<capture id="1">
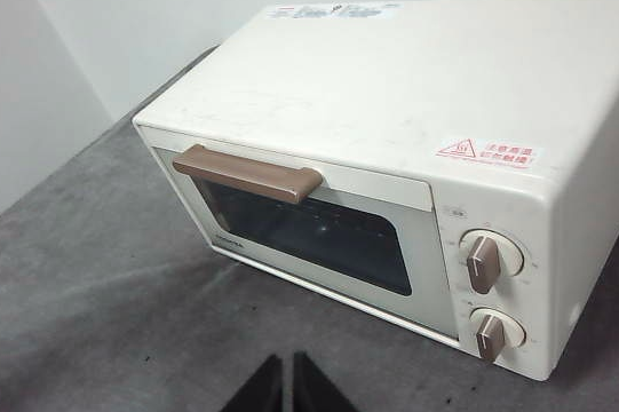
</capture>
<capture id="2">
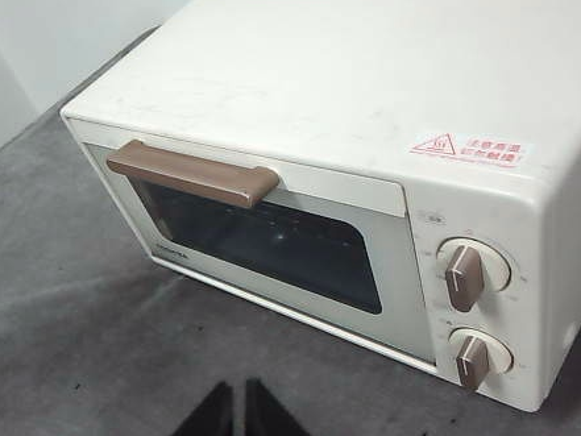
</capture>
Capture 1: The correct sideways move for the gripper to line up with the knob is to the right.
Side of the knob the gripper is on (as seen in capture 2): left
